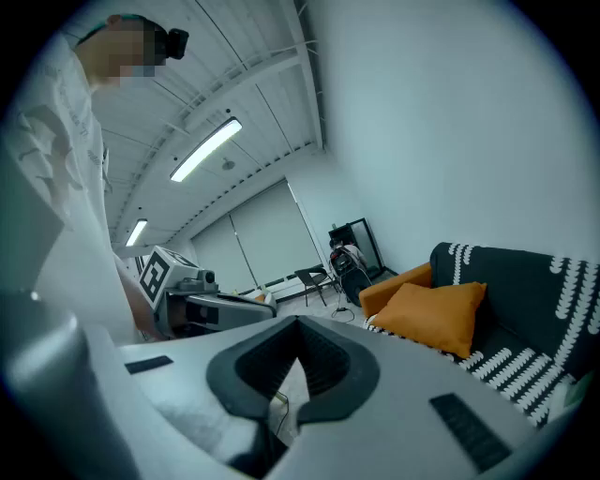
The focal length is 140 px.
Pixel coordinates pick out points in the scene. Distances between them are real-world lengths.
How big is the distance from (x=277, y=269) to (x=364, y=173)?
7.765 feet

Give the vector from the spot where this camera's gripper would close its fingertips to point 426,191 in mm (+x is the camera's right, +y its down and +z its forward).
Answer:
(829, -395, 619)

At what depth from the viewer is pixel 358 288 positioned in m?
1.69

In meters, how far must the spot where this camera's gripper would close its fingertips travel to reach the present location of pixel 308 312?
2.21

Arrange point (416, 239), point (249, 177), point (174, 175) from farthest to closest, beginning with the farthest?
point (249, 177) > point (174, 175) > point (416, 239)

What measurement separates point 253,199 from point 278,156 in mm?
1072

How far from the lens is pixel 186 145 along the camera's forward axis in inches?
54.57

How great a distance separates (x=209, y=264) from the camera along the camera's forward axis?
3.33 m

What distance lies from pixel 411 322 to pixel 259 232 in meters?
2.95

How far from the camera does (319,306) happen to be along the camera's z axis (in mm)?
2140

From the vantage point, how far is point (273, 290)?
9.706 feet

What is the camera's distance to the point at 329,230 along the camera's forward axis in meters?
2.63

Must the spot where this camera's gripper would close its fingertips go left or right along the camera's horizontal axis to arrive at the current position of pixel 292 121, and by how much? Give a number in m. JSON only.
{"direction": "left", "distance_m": 0.130}

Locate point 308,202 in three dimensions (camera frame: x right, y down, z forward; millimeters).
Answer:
(154, -785, 2678)

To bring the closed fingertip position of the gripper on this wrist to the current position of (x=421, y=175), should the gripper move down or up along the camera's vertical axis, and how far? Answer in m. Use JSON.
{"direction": "up", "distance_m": 0.492}

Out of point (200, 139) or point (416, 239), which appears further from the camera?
point (200, 139)

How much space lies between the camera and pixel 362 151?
4.318ft

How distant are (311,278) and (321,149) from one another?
2.47m

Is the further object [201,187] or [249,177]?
[249,177]

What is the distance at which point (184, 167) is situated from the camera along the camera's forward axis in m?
1.36

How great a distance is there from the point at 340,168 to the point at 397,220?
1.53 m

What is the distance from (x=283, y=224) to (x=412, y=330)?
268.1 cm

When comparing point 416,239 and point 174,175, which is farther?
point 174,175

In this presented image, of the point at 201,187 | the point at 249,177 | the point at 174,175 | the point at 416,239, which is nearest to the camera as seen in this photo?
the point at 416,239

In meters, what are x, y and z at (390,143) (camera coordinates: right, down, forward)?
(0.672, -0.750, 0.835)

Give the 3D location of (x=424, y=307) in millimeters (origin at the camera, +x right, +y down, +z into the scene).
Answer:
(544, 284, 479)

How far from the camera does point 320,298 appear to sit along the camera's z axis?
236.1 centimetres
